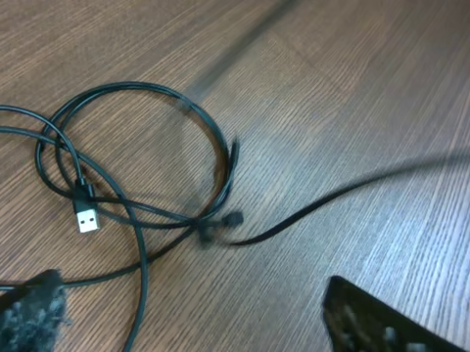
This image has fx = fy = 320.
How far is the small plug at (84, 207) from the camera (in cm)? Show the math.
Physical size ~ 3.3 cm
Endpoints: (81, 180), (88, 230)
Apparent size = sqrt((88 - 81)**2 + (230 - 180)**2) = 50 px
Depth = focal length * physical size / apparent size = 320 * 3.3 / 50 = 21.1 cm
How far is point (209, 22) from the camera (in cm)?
30.5
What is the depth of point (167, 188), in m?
0.231
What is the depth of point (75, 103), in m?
0.235
